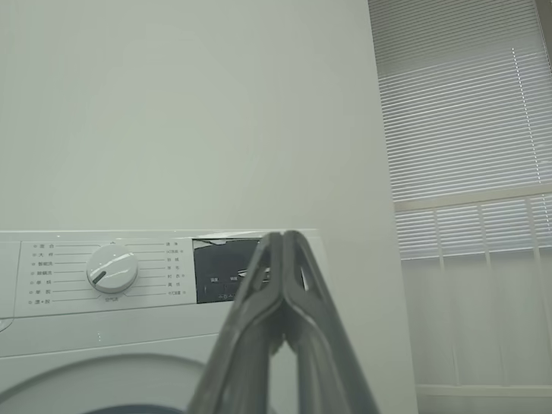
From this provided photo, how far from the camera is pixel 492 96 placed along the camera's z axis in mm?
2041

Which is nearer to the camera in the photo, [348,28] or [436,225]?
[348,28]

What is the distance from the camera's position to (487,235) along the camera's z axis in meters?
1.938

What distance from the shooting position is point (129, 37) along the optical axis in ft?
3.488

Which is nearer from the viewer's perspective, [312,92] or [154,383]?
[154,383]

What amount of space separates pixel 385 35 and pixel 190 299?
230.0 centimetres

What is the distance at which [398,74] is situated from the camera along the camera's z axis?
2243mm

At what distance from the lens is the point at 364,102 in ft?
4.774

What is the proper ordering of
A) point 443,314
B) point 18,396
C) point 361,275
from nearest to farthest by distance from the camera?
point 18,396 < point 361,275 < point 443,314

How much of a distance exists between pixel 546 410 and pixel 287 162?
1793mm

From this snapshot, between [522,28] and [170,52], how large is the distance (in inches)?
78.52

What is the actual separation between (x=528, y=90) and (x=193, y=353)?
7.474ft

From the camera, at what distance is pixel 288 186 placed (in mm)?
1199

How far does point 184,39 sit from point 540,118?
6.153 feet

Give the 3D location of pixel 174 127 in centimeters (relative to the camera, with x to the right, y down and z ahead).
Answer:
(-28.4, -22.2, 106.0)

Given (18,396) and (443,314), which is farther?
(443,314)

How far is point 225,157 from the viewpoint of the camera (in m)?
1.112

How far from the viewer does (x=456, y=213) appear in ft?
6.578

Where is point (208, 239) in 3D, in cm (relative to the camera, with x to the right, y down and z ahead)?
(-9.2, 4.5, 51.2)

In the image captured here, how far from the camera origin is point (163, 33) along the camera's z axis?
1112mm

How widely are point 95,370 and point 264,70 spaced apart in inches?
41.74

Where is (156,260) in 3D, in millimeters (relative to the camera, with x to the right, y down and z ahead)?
(-151, 68, 474)

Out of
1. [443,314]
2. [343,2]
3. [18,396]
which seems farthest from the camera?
[443,314]
